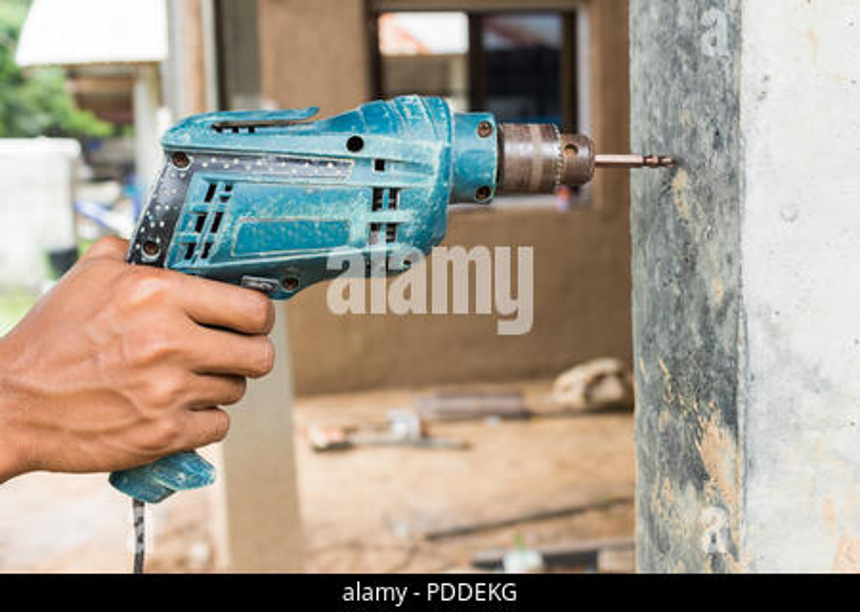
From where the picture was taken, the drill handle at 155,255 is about 66.2 centimeters away.
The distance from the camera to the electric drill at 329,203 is 65.4 centimeters.
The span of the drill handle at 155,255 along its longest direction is 17.5 centimeters.
